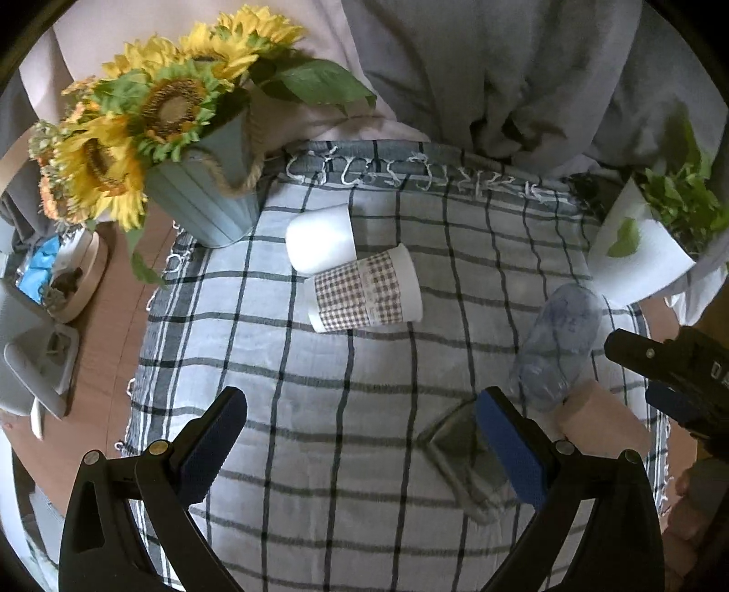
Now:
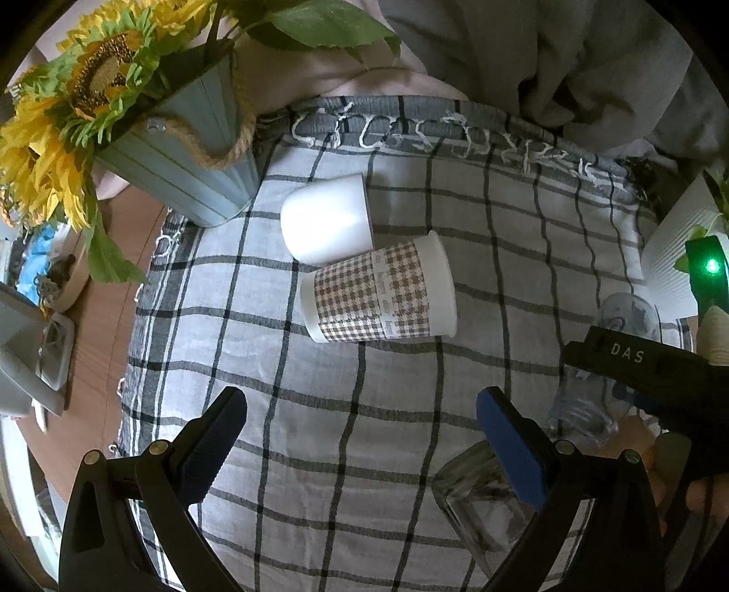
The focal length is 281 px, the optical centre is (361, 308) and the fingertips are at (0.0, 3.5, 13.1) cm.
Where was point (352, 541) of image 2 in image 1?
[353, 507]
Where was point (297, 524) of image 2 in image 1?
[302, 494]
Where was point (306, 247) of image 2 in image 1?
[306, 259]
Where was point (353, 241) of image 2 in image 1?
[342, 254]
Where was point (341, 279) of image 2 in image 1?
[335, 279]
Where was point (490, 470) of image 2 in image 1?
[467, 429]
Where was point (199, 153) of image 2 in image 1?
[223, 182]
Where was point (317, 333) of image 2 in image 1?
[317, 322]
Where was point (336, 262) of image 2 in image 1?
[330, 269]
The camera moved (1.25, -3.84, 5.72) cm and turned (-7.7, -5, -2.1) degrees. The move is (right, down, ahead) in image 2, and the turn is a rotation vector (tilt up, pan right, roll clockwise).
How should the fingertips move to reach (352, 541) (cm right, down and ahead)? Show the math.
Match in image 1: (353, 507)
Lens distortion: too large to triangulate
Depth ≈ 16.3 cm
Right of the camera ≈ -0.7 cm
Down from the camera ≈ 18.2 cm
From the fingertips = (right, down, depth) - fingertips = (-0.7, 18.2, 16.3) - (0.0, 3.5, 13.1) = (-0.7, 14.7, 3.2) cm
Between the fingers? no
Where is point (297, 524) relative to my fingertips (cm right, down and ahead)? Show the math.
Match in image 1: (302, 494)
Lens distortion: too large to triangulate
Depth ≈ 17.0 cm
Right of the camera ≈ -5.0 cm
Down from the camera ≈ 17.1 cm
From the fingertips = (right, down, depth) - fingertips = (-5.0, 17.1, 17.0) - (0.0, 3.5, 13.1) = (-5.0, 13.6, 3.9) cm
Between the fingers? no
